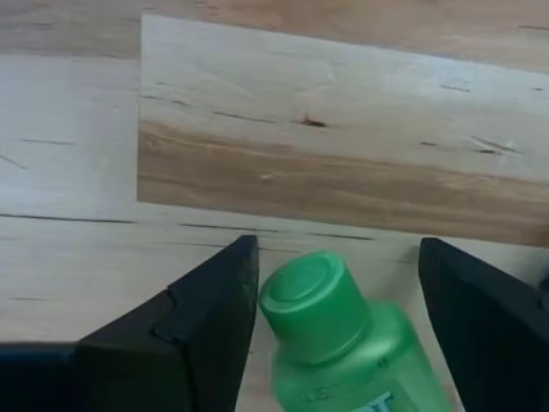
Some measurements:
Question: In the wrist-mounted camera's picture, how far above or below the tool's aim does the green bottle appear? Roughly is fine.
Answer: Down: 16 millimeters.

